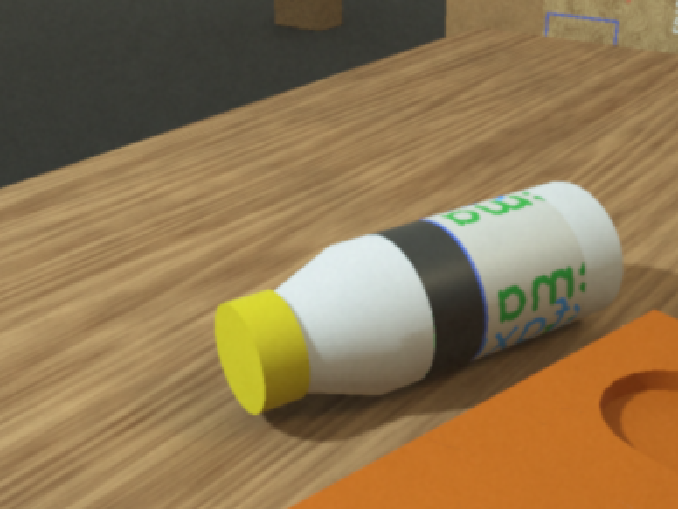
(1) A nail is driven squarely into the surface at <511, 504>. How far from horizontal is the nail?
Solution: 90°
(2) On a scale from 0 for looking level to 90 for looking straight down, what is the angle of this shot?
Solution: 27°
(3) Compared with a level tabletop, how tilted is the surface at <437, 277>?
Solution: 45°
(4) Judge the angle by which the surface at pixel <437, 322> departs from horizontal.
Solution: 75°
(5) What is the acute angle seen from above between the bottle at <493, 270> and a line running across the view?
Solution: 31°
